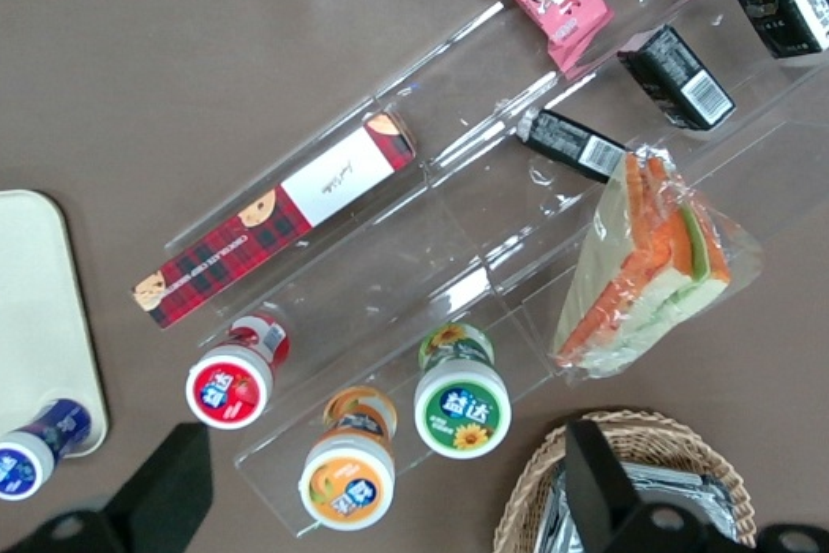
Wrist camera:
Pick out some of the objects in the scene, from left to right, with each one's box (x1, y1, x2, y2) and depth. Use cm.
- red plaid cookie box: [133, 114, 415, 329]; 43.6 cm
- wrapped sandwich: [553, 150, 760, 378]; 31.3 cm
- black box: [617, 25, 736, 131]; 39.3 cm

